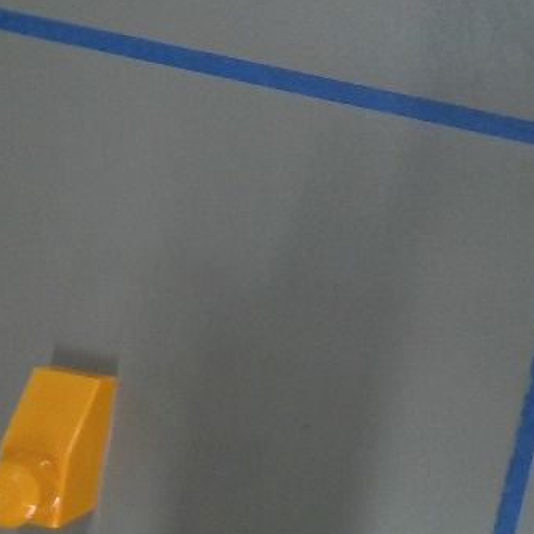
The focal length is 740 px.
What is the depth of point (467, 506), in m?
0.338
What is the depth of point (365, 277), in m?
0.341
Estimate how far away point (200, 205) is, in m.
0.346
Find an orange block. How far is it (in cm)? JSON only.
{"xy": [42, 483], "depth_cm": 30.4}
